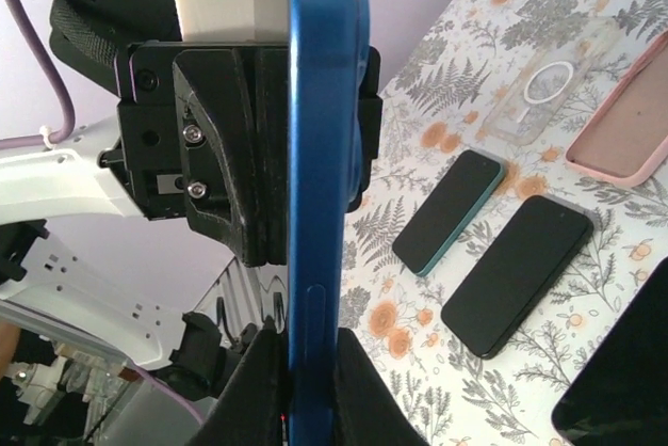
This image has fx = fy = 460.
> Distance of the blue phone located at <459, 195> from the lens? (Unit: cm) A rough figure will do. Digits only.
50
